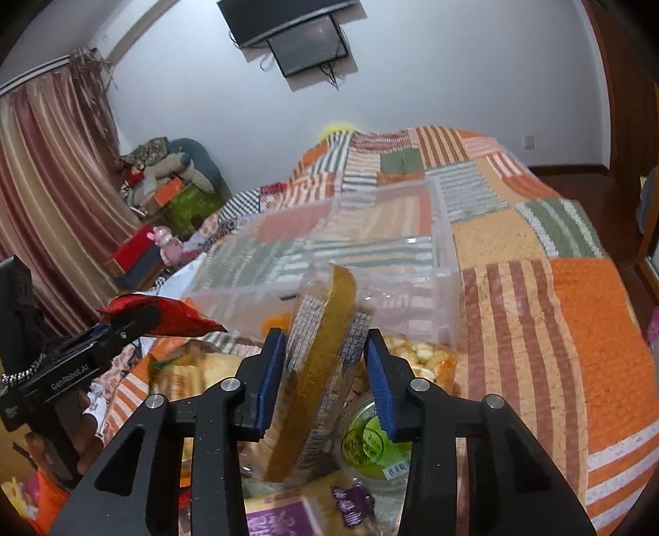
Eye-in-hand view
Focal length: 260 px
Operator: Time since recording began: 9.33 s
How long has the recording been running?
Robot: 9.33 s
Operator: How far back from the lens is the point at column 497, row 273? Measure in inches. No need to be exact. Number only.
Robot: 8
Operator: In terms of distance from the camera, by what margin does the point at column 133, row 298 exceed the point at column 344, row 488? Measure in inches. No need to be exact. Number only.
Robot: 2
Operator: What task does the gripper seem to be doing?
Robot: Moving packaged snacks at a plastic bin
Operator: is the point at column 268, row 447 further away than 2 inches from cam
Answer yes or no.
Robot: yes
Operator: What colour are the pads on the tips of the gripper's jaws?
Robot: Blue
Operator: Which one is less deep in the scene, the point at column 410, row 423 or the green jelly cup at column 371, row 439?
Robot: point at column 410, row 423
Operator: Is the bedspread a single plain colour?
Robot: No, it is a patchwork of striped and coloured pieces.
